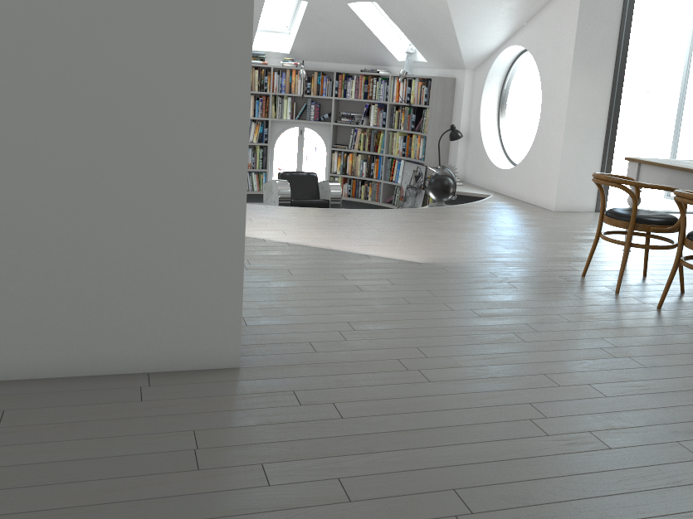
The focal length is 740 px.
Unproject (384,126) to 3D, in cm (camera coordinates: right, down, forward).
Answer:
(56, -196, 1074)

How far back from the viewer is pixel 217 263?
9.67 feet

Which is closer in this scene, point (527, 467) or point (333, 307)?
point (527, 467)

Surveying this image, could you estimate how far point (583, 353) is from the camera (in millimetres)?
3499

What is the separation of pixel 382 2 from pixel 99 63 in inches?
282

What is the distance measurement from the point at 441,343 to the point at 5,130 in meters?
2.07

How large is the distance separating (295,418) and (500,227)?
438cm

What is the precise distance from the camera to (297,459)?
237cm

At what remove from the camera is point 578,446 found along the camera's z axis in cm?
257

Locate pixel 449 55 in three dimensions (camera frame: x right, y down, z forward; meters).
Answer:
(1.33, -2.65, 9.41)

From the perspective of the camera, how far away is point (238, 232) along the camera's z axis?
2942 mm

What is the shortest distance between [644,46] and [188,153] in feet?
72.0

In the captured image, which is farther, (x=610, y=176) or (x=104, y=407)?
(x=610, y=176)

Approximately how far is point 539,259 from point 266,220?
227cm

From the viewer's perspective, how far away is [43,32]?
2.57 m

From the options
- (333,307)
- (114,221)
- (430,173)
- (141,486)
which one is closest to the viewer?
(141,486)

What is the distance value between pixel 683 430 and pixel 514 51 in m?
6.98

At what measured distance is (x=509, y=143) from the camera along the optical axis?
22.9m

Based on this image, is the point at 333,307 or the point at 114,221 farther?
the point at 333,307

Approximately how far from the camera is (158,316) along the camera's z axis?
2934 mm

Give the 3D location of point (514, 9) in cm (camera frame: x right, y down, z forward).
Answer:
(185, -276, 796)

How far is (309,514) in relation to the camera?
208 cm

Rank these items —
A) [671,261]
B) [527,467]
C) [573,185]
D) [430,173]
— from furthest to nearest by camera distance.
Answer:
[430,173] > [573,185] > [671,261] > [527,467]
